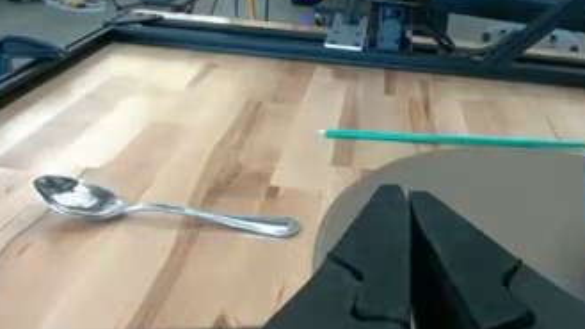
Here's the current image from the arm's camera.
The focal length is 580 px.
Measure how far the spoon is from the gripper's fingertips.
Answer: 30.3 cm
